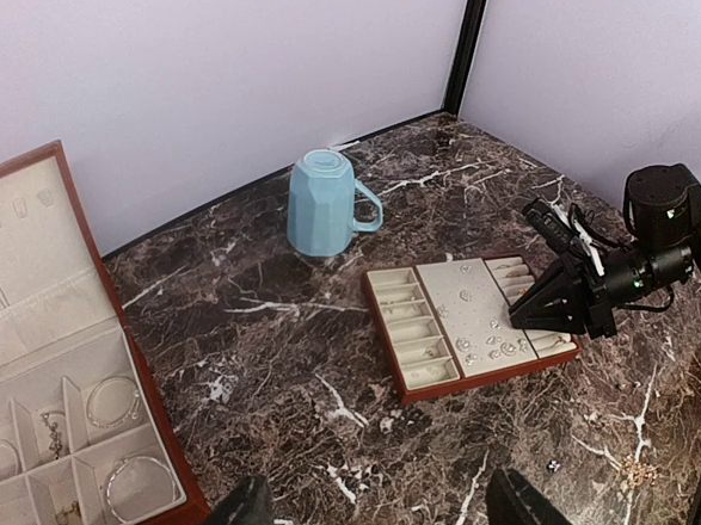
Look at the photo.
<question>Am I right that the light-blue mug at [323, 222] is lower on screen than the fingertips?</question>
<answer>No.</answer>
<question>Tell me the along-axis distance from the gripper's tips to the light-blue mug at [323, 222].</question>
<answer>37.8 centimetres.</answer>
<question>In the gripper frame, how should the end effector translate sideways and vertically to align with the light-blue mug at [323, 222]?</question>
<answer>6.0 centimetres left, 4.1 centimetres down.</answer>
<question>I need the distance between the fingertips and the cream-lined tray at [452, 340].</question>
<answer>32.0 centimetres.</answer>
